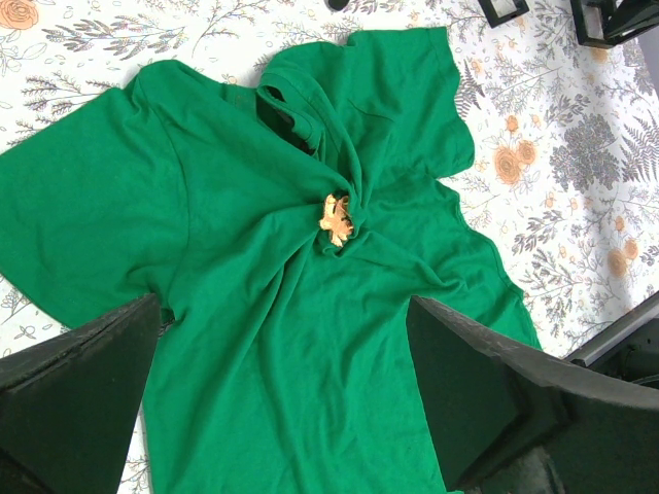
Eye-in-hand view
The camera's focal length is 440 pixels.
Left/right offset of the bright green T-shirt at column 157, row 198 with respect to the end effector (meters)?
0.099m left.
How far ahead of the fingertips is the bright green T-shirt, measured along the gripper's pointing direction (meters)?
0.168m.
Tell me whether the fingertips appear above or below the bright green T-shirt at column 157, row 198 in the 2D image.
Below.
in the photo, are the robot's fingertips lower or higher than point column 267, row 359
Higher.
